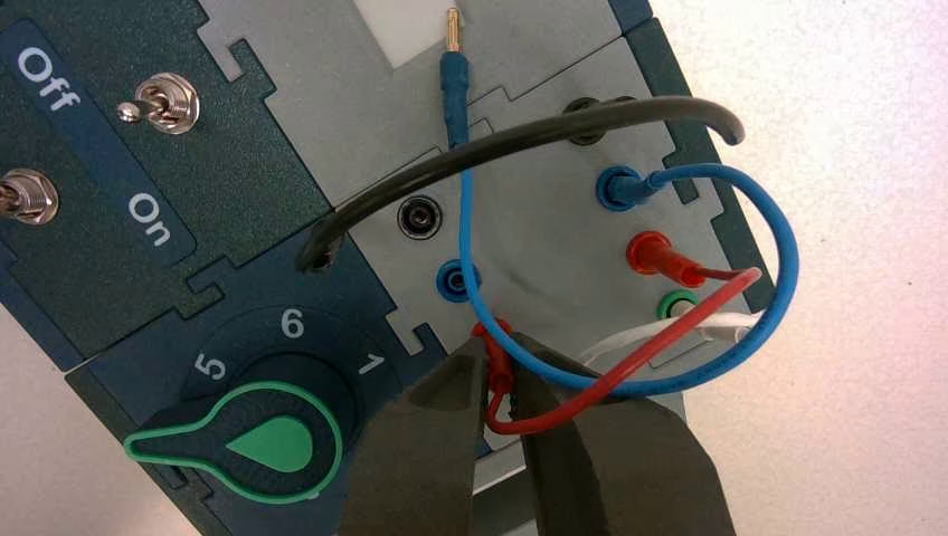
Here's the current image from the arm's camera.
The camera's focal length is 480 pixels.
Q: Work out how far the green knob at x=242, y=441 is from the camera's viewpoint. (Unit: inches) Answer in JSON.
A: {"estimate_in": 5.5}
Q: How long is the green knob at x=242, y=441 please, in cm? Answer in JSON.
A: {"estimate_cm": 5.5}
